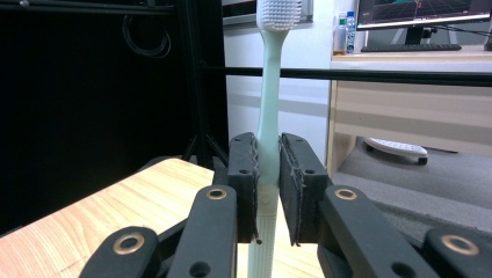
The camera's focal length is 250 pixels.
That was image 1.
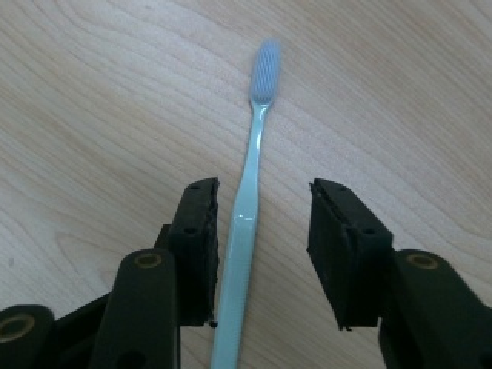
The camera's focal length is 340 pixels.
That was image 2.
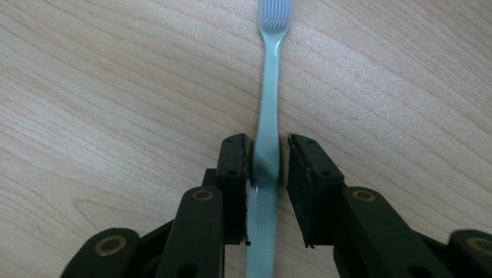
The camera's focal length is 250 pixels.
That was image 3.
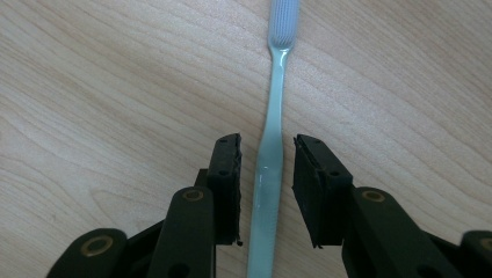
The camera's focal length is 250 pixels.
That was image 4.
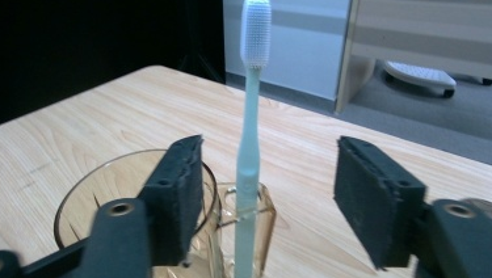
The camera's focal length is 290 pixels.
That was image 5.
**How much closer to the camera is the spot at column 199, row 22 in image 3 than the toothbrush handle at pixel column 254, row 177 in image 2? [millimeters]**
63 mm

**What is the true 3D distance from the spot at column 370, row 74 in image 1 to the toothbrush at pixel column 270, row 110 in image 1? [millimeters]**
980 mm

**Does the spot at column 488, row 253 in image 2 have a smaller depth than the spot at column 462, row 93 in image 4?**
nope

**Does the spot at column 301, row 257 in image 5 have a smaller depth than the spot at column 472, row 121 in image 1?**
yep

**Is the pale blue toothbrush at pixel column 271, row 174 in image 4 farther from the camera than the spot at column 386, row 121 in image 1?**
nope

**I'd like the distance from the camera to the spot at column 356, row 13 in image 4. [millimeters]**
114 mm

